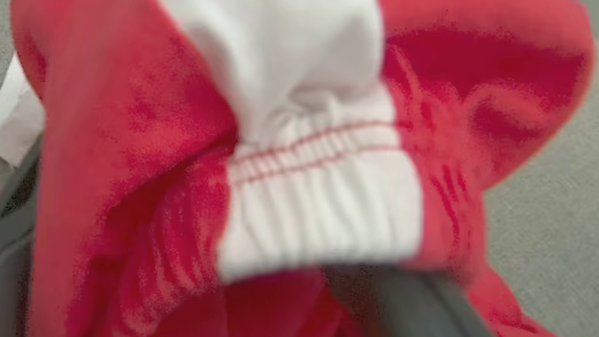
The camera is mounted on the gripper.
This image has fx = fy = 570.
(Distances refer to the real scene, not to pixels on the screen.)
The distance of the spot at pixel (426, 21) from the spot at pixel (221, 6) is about 0.028 meters.
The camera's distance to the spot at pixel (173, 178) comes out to 0.072 meters.
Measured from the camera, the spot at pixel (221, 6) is 0.066 meters away.
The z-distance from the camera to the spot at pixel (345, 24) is 0.070 meters.
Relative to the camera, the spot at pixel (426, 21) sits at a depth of 0.078 meters.
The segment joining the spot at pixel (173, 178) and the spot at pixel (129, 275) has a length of 0.013 meters.
